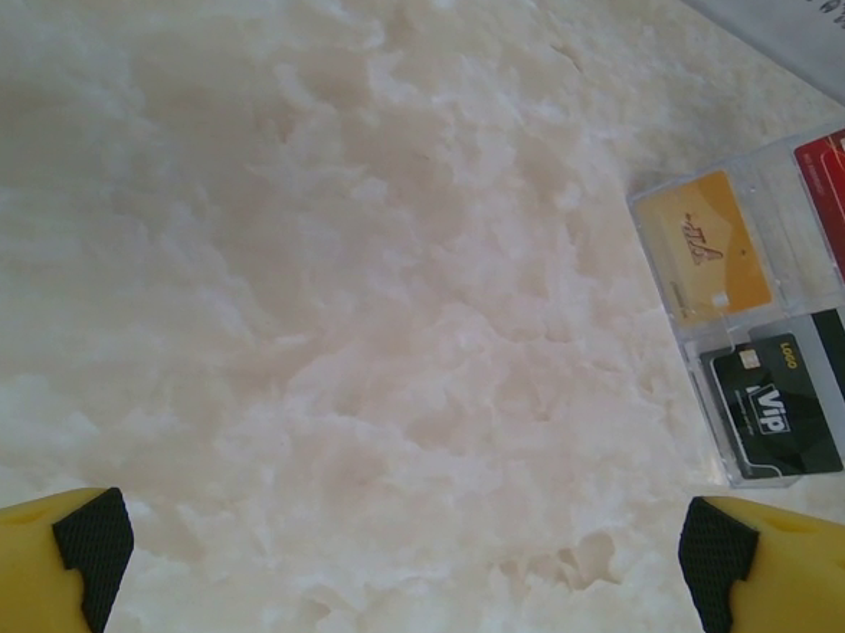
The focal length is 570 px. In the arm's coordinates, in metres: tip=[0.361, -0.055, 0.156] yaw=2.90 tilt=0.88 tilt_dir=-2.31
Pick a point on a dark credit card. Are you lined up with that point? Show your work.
Dark credit card: pixel (779, 430)
Spot straight below the gripper: (213, 497)
Gap right in the image ≈ 0.324 m
Gap up in the image ≈ 0.038 m
Image right, in the arm's axes = (cos(yaw), sin(yaw)) = (cos(2.90), sin(2.90)) = (-0.971, 0.239)
Image up, in the arm's axes = (-sin(yaw), cos(yaw)) = (-0.239, -0.971)
Move = gap right × image right + gap up × image up = 0.324 × (-0.971, 0.239) + 0.038 × (-0.239, -0.971) = (-0.324, 0.041) m
Target = tip + move = (0.361, -0.055) + (-0.324, 0.041) = (0.037, -0.014) m
Distance to move = √((-0.324)² + 0.041²) = 0.327 m
Lined up (within 0.02 m)? 0.327 ≥ 0.02, so no
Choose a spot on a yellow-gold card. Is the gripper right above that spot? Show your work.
Yellow-gold card: pixel (700, 245)
Spot straight below the gripper: (213, 497)
Gap right in the image ≈ 0.272 m
Gap up in the image ≈ 0.149 m
Image right, in the arm's axes = (cos(yaw), sin(yaw)) = (cos(2.90), sin(2.90)) = (-0.971, 0.239)
Image up, in the arm's axes = (-sin(yaw), cos(yaw)) = (-0.239, -0.971)
Move = gap right × image right + gap up × image up = 0.272 × (-0.971, 0.239) + 0.149 × (-0.239, -0.971) = (-0.300, -0.080) m
Target = tip + move = (0.361, -0.055) + (-0.300, -0.080) = (0.061, -0.135) m
Distance to move = √((-0.300)² + (-0.080)²) = 0.310 m
Lined up (within 0.02 m)? 0.310 ≥ 0.02, so no
